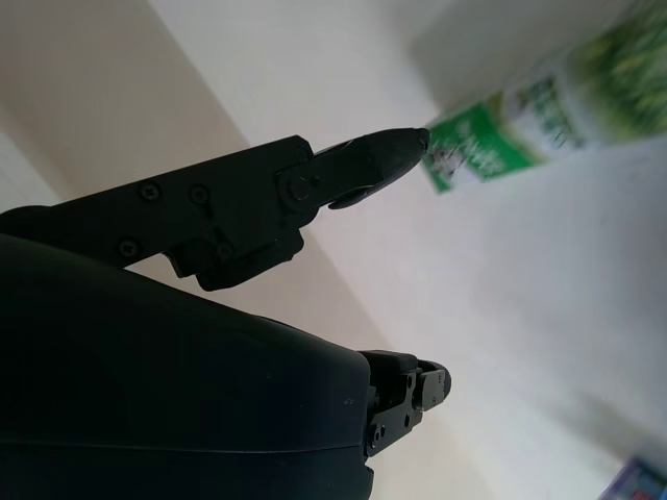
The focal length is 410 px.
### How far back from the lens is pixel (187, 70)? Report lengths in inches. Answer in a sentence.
In camera coordinates, pixel (187, 70) has a depth of 21.9 in.

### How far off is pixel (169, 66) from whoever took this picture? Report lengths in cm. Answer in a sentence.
The z-distance from the camera to pixel (169, 66) is 55.7 cm.

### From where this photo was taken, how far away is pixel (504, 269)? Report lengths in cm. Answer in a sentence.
Pixel (504, 269) has a depth from the camera of 27.0 cm.

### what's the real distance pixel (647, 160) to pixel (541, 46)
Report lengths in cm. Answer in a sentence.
The 3D distance between pixel (647, 160) and pixel (541, 46) comes to 5.9 cm.

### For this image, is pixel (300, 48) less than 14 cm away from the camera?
no

